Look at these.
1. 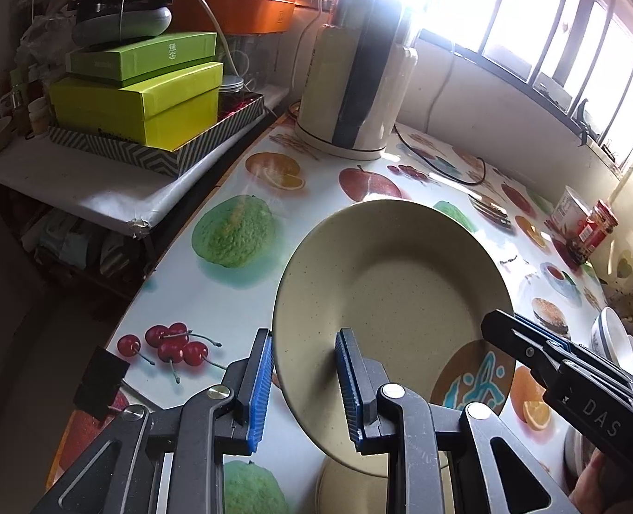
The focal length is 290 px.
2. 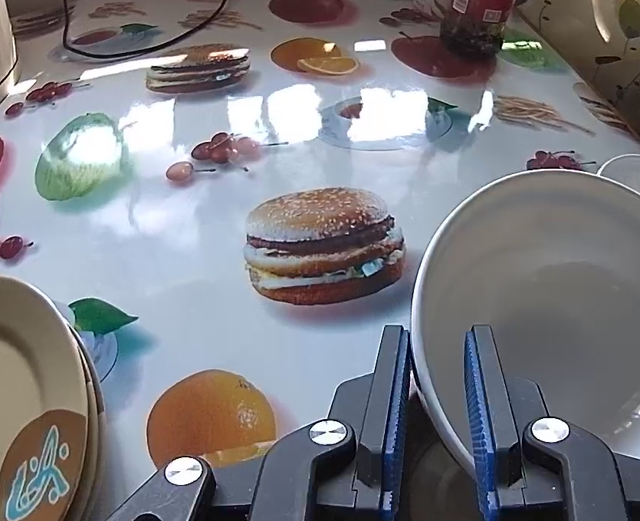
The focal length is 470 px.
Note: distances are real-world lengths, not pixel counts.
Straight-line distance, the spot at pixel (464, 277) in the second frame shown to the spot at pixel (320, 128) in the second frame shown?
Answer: approx. 22.8 centimetres
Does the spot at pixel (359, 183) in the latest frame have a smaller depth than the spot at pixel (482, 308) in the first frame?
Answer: no
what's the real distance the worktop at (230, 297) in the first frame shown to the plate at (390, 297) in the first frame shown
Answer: approx. 12.3 centimetres
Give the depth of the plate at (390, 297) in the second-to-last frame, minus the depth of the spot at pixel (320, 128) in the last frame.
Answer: -19.2 centimetres
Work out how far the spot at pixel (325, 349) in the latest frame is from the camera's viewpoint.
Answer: approx. 23.7 centimetres
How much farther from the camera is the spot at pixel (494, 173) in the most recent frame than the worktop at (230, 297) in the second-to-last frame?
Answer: 10.6 centimetres
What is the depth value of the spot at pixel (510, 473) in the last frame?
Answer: approx. 6.9 centimetres
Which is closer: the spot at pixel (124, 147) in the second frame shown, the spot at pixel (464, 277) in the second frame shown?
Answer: the spot at pixel (464, 277) in the second frame shown
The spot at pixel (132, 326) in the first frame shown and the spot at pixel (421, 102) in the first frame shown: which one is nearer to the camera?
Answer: the spot at pixel (132, 326) in the first frame shown
